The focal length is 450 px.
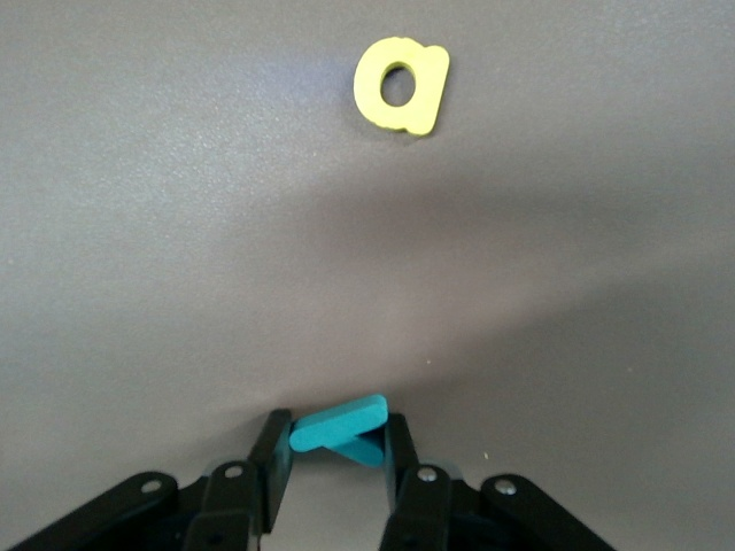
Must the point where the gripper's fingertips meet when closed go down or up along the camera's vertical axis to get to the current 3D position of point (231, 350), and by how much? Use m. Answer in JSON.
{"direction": "up", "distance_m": 0.035}

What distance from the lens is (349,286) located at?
0.478 feet

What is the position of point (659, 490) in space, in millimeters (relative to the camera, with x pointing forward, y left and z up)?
(157, -104, -76)

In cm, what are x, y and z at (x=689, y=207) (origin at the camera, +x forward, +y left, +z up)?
(13.7, -9.9, 2.2)

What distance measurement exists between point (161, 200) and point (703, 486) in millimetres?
211

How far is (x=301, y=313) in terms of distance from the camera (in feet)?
0.487

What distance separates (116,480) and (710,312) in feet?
0.710

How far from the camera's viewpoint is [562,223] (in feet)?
0.457

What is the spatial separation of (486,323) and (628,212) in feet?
0.183

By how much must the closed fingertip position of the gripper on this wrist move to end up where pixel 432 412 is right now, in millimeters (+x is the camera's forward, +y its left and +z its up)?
(-10, -32, 13)

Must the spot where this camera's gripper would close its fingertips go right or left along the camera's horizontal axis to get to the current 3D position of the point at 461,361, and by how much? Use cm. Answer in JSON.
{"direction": "right", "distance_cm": 4.1}

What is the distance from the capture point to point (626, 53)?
129 mm

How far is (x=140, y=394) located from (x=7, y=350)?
0.160 feet

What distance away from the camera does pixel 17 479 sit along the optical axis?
0.166 metres

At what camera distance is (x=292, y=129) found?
13.6 cm

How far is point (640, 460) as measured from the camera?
0.155 m

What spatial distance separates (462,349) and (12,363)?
0.518ft

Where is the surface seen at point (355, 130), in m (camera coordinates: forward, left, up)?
(0.136, 0.005, 0.045)

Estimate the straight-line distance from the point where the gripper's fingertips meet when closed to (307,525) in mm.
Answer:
36

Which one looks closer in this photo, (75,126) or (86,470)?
(75,126)

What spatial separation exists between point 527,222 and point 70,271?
0.151 metres

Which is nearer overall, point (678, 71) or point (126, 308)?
point (678, 71)

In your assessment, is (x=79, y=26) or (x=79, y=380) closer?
(x=79, y=26)

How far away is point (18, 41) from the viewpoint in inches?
5.26

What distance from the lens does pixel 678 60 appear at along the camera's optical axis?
12.8 cm
